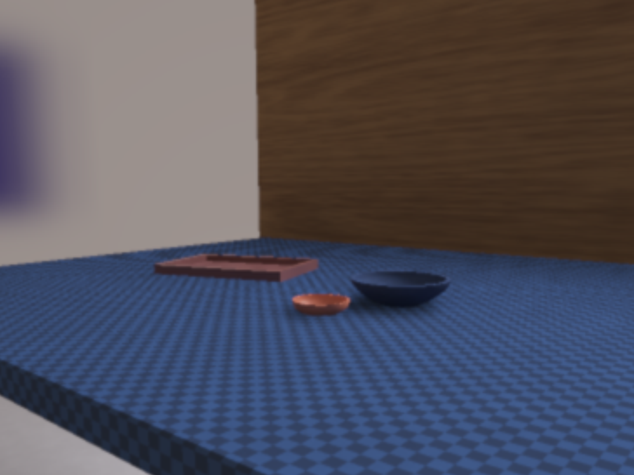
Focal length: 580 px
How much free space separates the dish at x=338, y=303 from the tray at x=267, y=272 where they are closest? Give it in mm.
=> 153
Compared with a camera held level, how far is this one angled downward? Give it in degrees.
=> 5
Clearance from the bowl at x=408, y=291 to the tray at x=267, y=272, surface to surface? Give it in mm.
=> 137
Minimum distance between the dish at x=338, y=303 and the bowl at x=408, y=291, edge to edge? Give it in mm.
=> 17
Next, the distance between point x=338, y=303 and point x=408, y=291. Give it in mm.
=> 68
